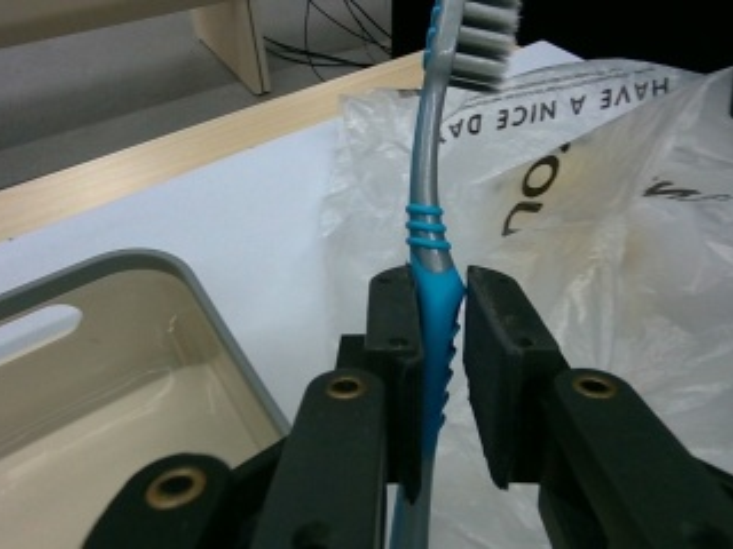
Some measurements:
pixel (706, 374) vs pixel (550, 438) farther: Pixel (706, 374).
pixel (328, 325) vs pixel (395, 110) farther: Pixel (395, 110).
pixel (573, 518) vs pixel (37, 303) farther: Pixel (37, 303).
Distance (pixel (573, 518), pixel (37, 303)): 26.3 cm.
